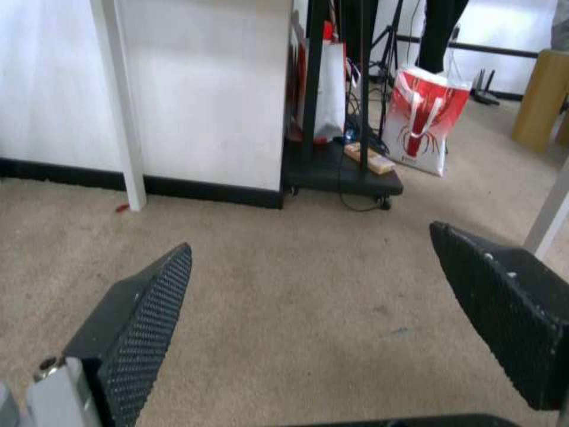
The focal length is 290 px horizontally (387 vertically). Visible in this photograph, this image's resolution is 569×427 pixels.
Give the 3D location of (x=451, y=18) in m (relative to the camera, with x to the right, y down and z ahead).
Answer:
(0.941, -0.867, 1.626)

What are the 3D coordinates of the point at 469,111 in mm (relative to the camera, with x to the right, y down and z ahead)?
(1396, -625, 2191)

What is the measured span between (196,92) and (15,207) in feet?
1.85

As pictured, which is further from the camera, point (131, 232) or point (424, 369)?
point (131, 232)

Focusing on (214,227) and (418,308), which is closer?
(418,308)

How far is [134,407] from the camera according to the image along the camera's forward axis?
0.259ft

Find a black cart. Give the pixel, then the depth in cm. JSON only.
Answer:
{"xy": [338, 172], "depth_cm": 97.8}

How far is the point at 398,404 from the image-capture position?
1.644 feet

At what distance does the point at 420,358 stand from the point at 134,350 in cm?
61.2

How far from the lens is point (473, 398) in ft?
1.72

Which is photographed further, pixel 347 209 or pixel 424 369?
pixel 347 209

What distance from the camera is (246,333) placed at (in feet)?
1.90

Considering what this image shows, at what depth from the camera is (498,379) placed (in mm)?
559

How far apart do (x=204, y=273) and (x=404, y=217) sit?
2.155 ft

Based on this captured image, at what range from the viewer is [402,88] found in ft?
3.94

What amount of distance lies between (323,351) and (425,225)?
57.4cm

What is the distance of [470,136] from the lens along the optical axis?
1747mm

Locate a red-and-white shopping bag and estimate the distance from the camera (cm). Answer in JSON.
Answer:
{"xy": [424, 122], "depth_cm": 117.4}

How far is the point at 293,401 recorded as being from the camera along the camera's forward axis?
488 mm
